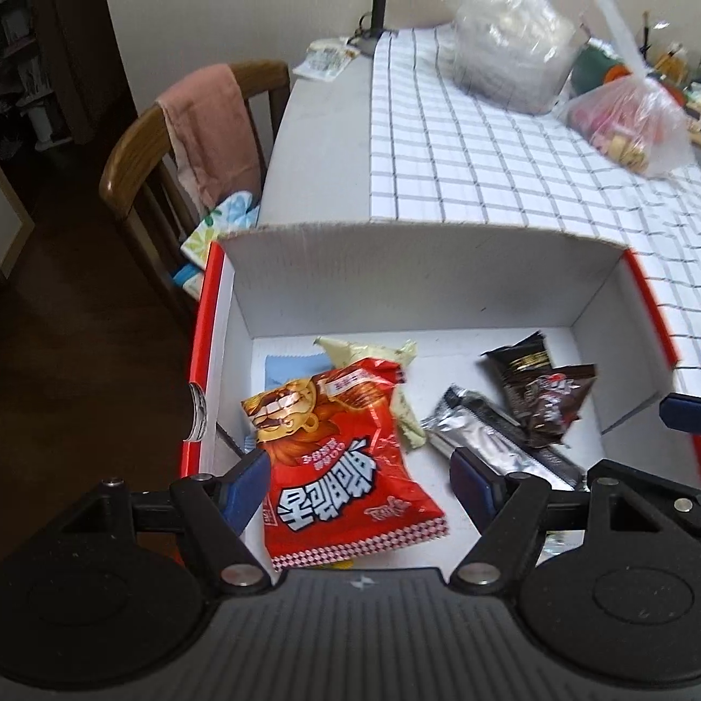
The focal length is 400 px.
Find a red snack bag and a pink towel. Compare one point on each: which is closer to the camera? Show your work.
Red snack bag: pixel (343, 497), depth: about 19.0 cm
Pink towel: pixel (208, 122), depth: about 53.6 cm
Comparison: 19.0 < 53.6
Closer: red snack bag
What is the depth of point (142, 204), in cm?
49.6
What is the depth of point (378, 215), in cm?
37.5
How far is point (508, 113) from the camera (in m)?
0.515
